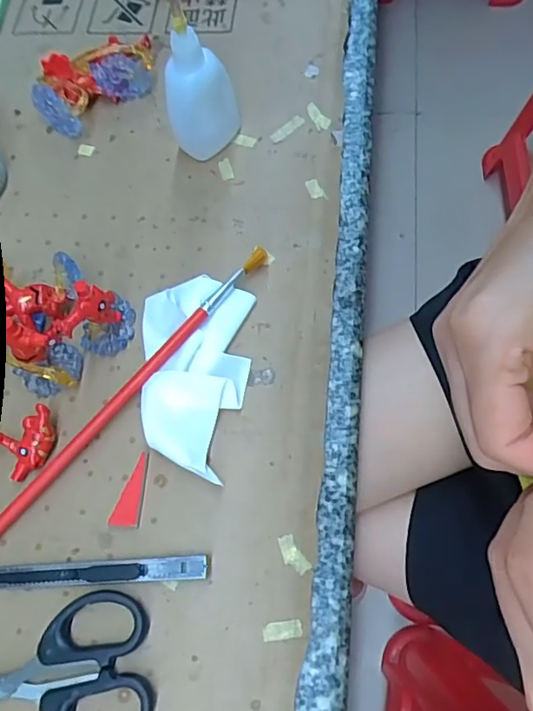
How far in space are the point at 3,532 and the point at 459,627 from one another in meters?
0.334

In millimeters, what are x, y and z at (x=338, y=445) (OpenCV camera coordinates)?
(39, 49, 298)

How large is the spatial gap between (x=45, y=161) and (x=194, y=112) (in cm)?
11.8

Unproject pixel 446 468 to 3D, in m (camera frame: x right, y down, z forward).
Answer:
(0.141, 0.089, 0.428)

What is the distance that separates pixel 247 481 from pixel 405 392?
182mm

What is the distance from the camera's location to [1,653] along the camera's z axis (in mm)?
272

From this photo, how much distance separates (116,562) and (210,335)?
128 millimetres

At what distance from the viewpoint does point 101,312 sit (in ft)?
0.977

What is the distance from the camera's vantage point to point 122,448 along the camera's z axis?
30.1 centimetres

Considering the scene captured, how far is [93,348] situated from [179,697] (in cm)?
18.4

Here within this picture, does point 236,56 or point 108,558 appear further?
point 236,56

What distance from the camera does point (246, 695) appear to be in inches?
10.06

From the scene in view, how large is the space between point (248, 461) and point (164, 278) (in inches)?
4.85

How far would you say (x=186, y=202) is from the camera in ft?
1.142

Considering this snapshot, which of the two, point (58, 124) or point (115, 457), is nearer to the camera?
point (115, 457)

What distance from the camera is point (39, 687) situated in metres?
0.261

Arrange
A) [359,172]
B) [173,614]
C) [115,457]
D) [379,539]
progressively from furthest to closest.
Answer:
[379,539]
[359,172]
[115,457]
[173,614]

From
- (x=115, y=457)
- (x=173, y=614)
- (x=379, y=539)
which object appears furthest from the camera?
(x=379, y=539)

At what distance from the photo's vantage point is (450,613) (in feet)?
1.379

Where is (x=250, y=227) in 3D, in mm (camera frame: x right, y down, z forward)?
(-10, -79, 337)

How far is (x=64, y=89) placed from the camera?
37.2 cm

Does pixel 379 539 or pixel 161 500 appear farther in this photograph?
pixel 379 539

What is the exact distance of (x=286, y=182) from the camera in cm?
34.7
